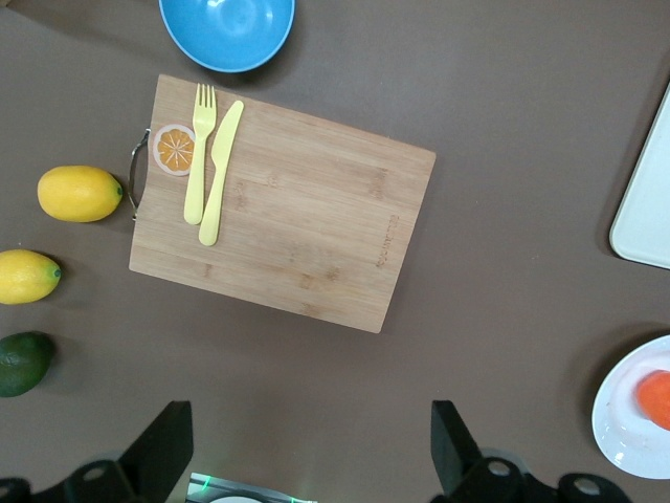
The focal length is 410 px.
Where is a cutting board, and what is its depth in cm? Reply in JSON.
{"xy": [325, 194], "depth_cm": 48.3}
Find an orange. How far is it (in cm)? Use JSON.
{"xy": [652, 393], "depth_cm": 53.6}
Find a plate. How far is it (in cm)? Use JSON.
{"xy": [635, 444], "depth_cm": 57.2}
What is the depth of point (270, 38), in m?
0.432
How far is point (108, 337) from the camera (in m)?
0.535
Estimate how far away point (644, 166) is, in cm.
48.7
